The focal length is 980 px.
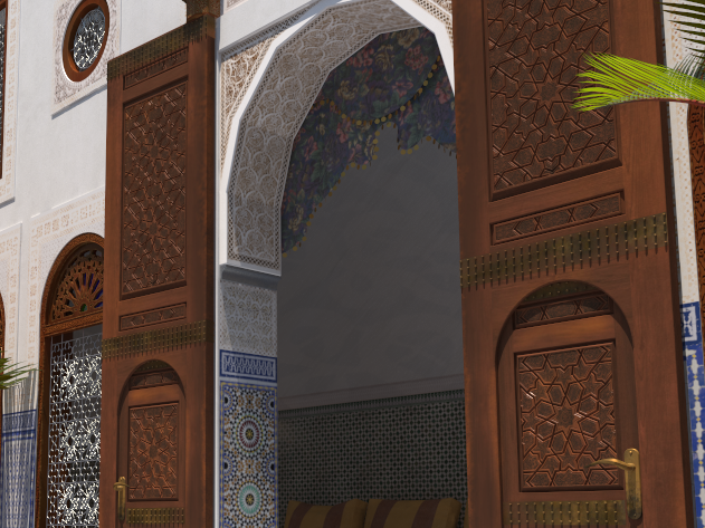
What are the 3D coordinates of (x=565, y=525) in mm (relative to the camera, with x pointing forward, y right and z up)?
(2305, 508, -622)

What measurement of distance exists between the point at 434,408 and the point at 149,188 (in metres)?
2.54

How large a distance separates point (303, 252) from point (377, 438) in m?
1.42

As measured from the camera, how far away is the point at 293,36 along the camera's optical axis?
11.1 feet

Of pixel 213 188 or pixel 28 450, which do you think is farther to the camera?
pixel 28 450

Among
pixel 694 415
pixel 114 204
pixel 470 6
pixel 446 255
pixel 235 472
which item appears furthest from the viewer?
pixel 446 255

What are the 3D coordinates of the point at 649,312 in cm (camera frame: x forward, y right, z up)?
(225, 67, -11)

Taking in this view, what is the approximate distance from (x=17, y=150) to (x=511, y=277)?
298 cm

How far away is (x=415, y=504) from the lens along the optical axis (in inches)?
211

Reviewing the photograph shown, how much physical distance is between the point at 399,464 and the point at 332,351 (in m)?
0.92

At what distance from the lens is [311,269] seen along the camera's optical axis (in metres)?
6.50

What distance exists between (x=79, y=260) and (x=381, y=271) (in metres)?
2.34

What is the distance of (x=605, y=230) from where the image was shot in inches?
93.3

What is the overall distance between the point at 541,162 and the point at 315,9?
3.76 ft

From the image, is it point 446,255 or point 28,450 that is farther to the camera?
point 446,255

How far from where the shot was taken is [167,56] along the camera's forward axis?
3754 mm

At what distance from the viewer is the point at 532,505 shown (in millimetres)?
2376

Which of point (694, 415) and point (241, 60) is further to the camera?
point (241, 60)

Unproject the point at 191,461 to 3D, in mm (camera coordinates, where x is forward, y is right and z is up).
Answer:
(3277, -550, -675)

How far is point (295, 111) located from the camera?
3.63m

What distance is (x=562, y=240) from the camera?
2.44 m

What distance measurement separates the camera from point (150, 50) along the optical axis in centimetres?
382

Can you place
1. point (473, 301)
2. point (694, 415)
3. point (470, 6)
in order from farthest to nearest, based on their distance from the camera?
point (470, 6), point (473, 301), point (694, 415)
